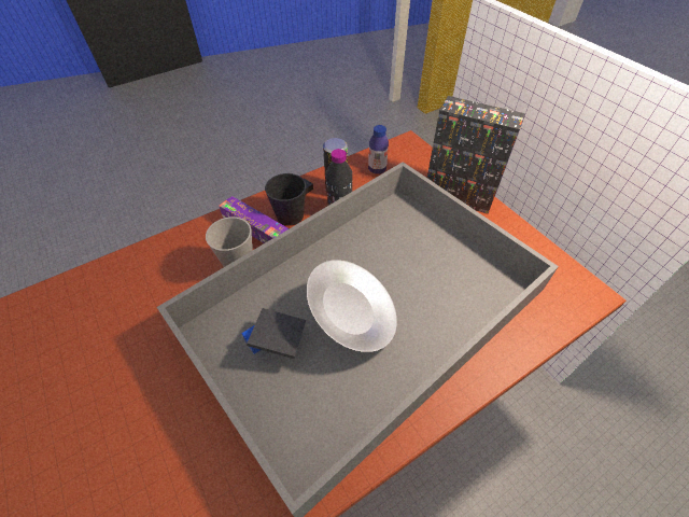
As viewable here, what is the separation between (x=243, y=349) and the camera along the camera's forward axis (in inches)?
28.95

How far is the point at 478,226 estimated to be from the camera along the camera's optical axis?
0.848 m

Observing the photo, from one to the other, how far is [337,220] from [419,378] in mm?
376

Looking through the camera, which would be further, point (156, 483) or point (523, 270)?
point (523, 270)

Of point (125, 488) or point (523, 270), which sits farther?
point (523, 270)

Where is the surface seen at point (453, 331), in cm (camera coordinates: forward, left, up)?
(75.3, -20.0, -13.3)

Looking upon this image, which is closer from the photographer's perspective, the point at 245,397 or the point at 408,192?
the point at 245,397

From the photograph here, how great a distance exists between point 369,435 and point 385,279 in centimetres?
33.0

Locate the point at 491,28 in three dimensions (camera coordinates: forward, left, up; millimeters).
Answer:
(966, -346, 540)

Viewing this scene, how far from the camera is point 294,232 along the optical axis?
820mm

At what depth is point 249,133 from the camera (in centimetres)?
218.2

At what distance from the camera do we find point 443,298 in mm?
797

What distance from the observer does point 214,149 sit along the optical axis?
2098 mm

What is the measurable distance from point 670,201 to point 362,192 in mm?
600

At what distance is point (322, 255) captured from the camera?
2.846ft

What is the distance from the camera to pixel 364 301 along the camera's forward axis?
0.779 m

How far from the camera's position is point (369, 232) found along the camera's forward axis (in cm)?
90.8

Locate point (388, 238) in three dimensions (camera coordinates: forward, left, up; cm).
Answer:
(89.6, -9.5, 4.3)

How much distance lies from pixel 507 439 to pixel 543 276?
701 millimetres

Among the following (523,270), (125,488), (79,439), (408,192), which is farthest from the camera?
(408,192)

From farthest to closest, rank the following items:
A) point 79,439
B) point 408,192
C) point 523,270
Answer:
1. point 408,192
2. point 523,270
3. point 79,439

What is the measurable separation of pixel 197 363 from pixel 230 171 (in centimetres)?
149.9

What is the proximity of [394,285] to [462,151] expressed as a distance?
1.033 feet
